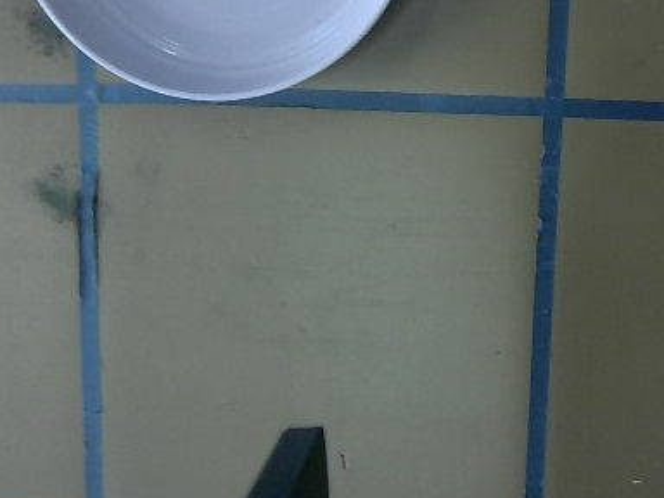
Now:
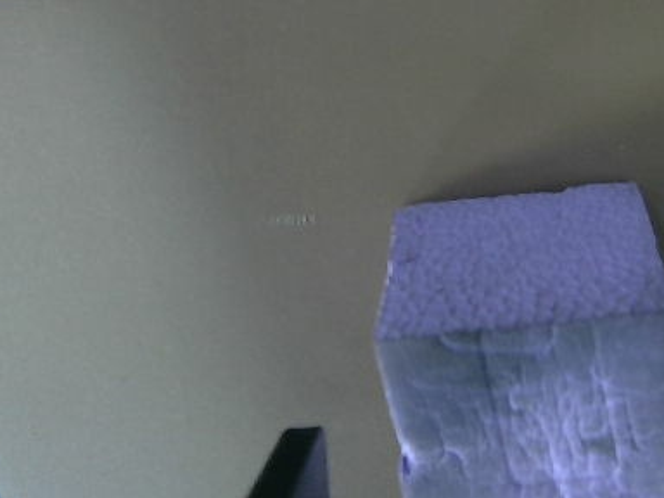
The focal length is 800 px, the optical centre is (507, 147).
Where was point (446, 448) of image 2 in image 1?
out of view
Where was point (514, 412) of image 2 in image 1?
out of view
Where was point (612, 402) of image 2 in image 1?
out of view
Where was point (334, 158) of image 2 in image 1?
out of view
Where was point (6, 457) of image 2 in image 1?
[565, 349]
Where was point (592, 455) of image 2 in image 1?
out of view
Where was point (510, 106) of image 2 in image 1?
out of view
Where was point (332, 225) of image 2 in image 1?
out of view
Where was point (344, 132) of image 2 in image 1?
out of view
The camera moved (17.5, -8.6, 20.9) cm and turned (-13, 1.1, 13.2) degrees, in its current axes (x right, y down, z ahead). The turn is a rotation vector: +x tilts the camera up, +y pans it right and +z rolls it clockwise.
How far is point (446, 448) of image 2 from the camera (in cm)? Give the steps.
Same point in image 1: out of view, so can't triangulate
Depth ≈ 15.3 cm
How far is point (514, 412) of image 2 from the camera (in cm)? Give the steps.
Same point in image 1: out of view, so can't triangulate
Depth ≈ 15.1 cm
